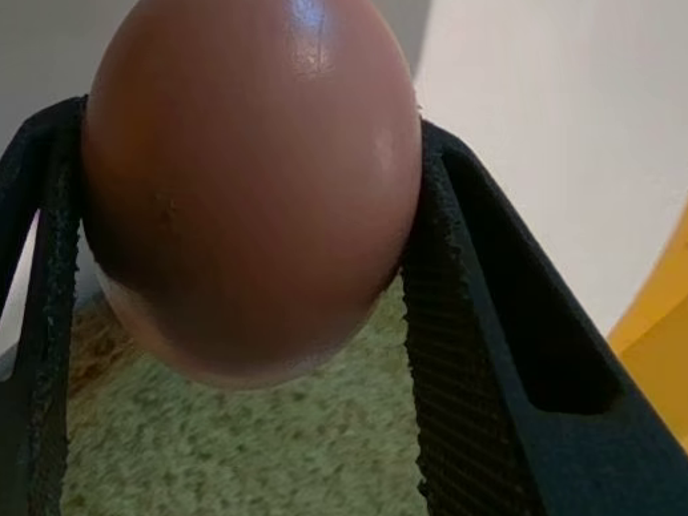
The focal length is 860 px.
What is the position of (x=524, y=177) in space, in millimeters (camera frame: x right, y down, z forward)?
(37, -18, 193)

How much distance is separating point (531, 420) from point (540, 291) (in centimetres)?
2.0

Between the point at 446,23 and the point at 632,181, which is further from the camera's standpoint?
the point at 632,181

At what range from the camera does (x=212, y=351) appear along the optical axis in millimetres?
106

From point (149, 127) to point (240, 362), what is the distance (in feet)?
0.104

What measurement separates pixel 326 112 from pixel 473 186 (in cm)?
2.4

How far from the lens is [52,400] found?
84 mm

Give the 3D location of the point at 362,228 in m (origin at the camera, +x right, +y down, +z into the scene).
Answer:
(0.002, -0.004, 0.102)

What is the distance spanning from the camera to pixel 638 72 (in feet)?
0.619

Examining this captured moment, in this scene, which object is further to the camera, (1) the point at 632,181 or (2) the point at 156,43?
(1) the point at 632,181

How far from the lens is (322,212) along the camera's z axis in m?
0.098

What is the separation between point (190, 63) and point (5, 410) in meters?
0.043

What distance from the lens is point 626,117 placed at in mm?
196

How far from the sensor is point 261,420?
183mm

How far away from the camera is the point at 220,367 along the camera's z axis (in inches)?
4.31

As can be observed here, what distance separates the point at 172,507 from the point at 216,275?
0.328ft

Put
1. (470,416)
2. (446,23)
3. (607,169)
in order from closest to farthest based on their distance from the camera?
(470,416) < (446,23) < (607,169)

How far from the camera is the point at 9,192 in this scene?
9.7cm

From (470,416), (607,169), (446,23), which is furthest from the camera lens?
(607,169)

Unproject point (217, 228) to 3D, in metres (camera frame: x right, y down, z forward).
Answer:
(-0.015, -0.003, 0.096)

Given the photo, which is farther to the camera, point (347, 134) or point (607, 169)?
point (607, 169)

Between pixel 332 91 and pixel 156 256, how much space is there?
2.8 cm

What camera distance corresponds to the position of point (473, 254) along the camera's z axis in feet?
0.327
